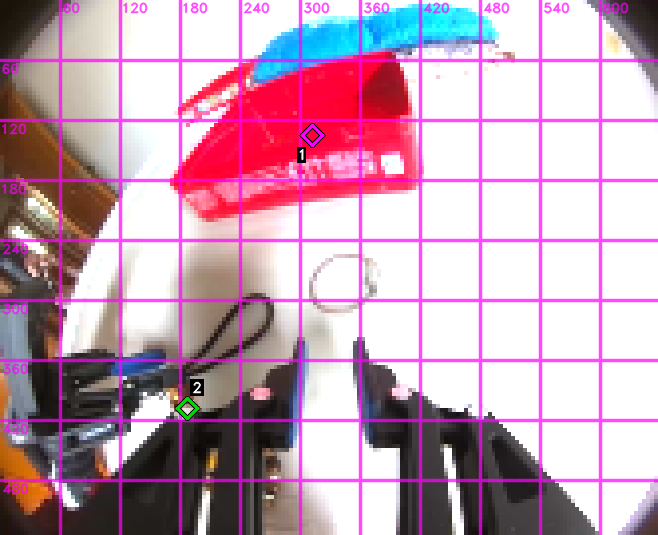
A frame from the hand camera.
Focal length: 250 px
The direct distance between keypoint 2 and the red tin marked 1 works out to 17.3 centimetres.
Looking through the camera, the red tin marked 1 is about 15.6 centimetres away.
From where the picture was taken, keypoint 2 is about 6.5 centimetres away.
